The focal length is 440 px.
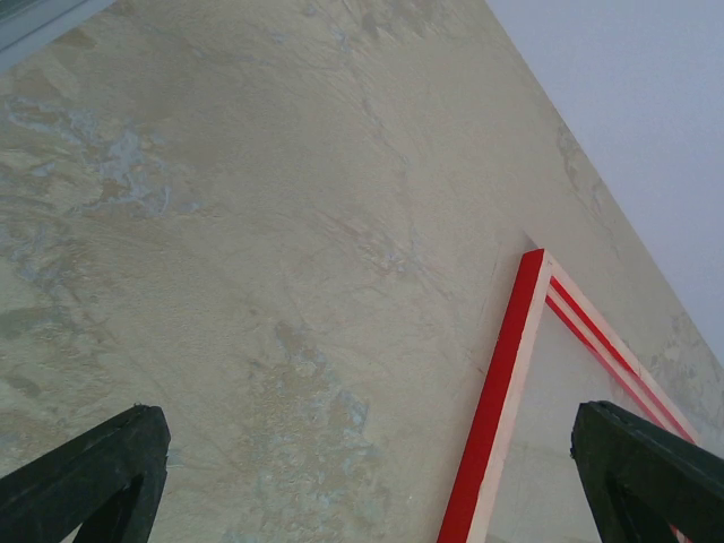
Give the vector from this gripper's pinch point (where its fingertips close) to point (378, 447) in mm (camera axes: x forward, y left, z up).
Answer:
(146, -7, -62)

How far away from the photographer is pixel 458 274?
1.011 ft

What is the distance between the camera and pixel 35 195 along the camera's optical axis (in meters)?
0.166

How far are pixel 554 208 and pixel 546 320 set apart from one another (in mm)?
111

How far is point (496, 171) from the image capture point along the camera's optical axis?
36.0cm

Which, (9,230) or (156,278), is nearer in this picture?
(9,230)

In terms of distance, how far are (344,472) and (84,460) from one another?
176 millimetres

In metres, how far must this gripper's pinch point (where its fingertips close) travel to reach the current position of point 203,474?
0.124

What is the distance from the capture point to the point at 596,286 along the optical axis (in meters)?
0.432

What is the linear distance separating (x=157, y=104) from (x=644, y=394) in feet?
1.577

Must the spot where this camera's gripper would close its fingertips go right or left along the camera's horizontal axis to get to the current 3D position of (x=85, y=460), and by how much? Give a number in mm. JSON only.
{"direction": "left", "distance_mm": 46}

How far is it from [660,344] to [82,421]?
1.856 ft

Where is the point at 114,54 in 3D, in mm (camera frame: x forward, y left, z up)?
(193, 110, 96)

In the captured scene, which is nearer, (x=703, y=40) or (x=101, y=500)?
(x=101, y=500)

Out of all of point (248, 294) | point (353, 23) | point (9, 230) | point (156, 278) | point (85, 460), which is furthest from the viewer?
point (353, 23)

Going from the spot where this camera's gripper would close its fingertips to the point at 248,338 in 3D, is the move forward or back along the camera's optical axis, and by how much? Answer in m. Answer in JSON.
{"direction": "forward", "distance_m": 0.112}

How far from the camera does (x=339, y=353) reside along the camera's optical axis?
0.237 m

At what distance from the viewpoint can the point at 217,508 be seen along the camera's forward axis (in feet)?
0.609

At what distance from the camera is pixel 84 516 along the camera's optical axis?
69 mm

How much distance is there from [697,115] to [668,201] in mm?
106

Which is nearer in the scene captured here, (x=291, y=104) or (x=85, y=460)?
(x=85, y=460)

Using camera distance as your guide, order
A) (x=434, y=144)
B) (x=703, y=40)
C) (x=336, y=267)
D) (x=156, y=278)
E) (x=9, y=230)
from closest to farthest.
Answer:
(x=9, y=230)
(x=156, y=278)
(x=336, y=267)
(x=434, y=144)
(x=703, y=40)

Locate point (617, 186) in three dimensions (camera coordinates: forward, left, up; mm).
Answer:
(487, -282, 97)

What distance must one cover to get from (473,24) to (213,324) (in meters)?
0.341

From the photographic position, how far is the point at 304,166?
245 mm

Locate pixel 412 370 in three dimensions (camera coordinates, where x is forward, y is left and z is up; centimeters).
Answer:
(26.6, -2.9, -5.9)

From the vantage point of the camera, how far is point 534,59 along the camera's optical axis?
0.421 metres
